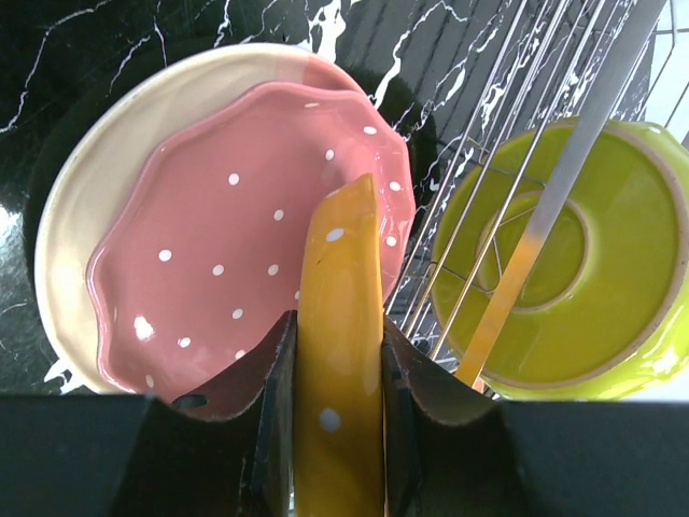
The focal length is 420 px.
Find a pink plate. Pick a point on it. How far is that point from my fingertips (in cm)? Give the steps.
Where the fingertips would meet: at (340, 317), depth ≈ 14.9 cm
Pink plate: at (195, 271), depth ≈ 20.0 cm
Forward = object depth - fingertip depth = 20.0 - 14.9 = 5.1 cm
Right of the fingertips ≈ -7.0 cm
Down from the fingertips ≈ -1.5 cm
Distance = sqrt(forward^2 + right^2 + down^2) = sqrt(5.1^2 + (-7.0)^2 + (-1.5)^2) = 8.8 cm
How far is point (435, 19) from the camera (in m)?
0.263
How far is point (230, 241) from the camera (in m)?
0.206
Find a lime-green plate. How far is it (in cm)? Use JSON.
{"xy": [596, 329], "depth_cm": 22.5}
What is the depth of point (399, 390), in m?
0.075
